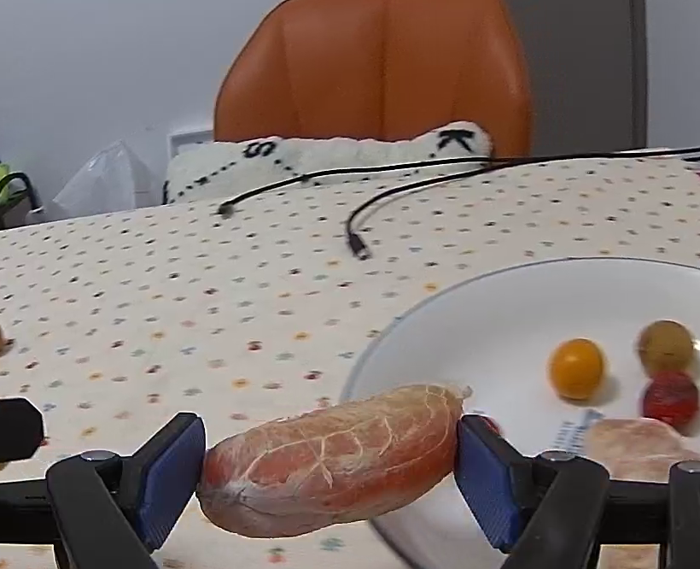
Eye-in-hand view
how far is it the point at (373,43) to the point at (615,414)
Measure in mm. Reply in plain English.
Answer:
The point at (615,414) lies at a distance from the point at (373,43) of about 766 mm.
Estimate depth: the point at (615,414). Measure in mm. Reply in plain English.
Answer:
The point at (615,414) sits 247 mm from the camera.
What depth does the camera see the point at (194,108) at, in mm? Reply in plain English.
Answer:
The point at (194,108) appears at a camera distance of 1741 mm.
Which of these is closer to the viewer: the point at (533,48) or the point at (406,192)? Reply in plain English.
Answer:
The nearer to the camera, of the point at (533,48) and the point at (406,192), is the point at (406,192).
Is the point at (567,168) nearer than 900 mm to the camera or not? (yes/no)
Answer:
yes
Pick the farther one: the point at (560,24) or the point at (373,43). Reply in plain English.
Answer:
Between the point at (373,43) and the point at (560,24), the one that lies farther from the camera is the point at (560,24).
